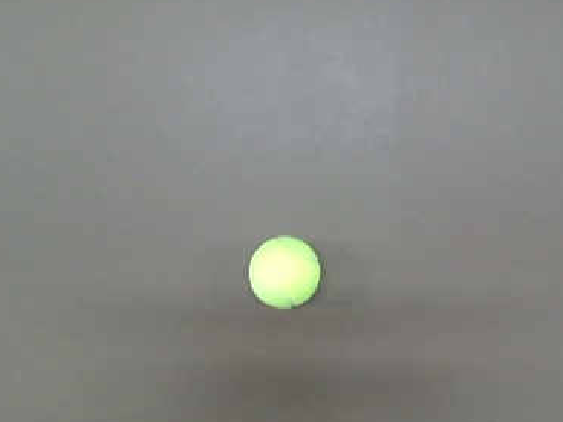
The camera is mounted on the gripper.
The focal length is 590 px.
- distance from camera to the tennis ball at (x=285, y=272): 54 centimetres
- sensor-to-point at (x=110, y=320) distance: 60 centimetres
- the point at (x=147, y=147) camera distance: 59 centimetres
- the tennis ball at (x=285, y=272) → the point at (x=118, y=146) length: 21 centimetres
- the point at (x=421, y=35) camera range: 56 centimetres
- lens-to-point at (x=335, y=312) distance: 58 centimetres
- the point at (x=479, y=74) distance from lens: 55 centimetres
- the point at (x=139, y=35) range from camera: 58 centimetres
